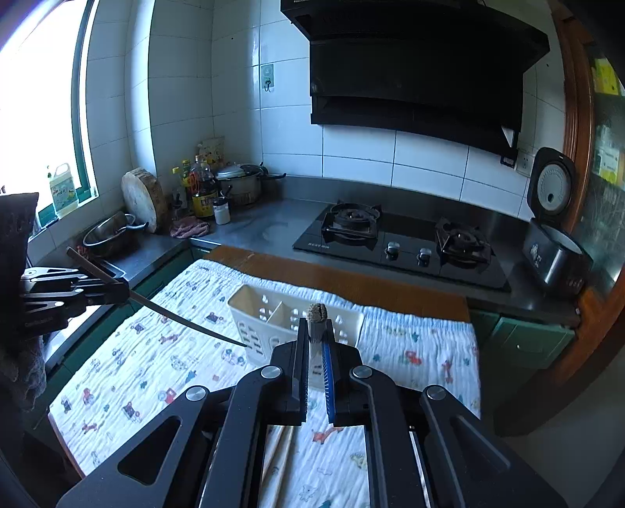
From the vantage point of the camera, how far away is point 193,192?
0.944 meters

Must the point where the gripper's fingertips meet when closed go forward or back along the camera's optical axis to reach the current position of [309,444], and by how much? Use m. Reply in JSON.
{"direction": "forward", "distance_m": 0.149}

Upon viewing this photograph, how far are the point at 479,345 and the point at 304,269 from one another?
0.623 metres

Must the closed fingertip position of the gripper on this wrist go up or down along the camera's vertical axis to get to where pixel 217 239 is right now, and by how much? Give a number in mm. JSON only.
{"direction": "up", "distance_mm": 135}

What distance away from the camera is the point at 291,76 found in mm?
848

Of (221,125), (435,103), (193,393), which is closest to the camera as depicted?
(193,393)

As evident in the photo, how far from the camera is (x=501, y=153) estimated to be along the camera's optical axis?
0.654 metres

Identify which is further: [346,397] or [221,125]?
[221,125]

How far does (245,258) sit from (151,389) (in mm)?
461

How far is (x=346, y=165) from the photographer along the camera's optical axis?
40.03 inches

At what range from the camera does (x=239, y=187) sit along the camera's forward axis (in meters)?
1.031

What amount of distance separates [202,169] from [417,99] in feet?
3.030

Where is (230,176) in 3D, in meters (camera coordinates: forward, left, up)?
(0.996, 0.366, 0.404)

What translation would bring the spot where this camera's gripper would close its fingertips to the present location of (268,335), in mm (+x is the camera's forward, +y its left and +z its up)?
(189, 60, -59)

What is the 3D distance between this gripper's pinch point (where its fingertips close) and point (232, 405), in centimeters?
7.3

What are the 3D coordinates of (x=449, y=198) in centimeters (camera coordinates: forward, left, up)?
(90.8, -61.0, 29.9)

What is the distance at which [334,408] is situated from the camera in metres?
0.066

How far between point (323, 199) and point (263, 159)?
382 millimetres

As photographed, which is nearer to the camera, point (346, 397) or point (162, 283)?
point (346, 397)

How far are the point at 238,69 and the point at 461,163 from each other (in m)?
1.164

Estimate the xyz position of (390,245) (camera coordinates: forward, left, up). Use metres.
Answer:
(0.729, -0.249, 0.063)

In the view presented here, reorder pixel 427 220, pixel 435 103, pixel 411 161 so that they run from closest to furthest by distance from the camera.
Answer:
pixel 435 103 < pixel 411 161 < pixel 427 220

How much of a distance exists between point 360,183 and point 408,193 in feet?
0.718

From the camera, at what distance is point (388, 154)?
36.31 inches

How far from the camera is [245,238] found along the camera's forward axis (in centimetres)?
83.3

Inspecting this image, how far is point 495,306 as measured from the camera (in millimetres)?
542
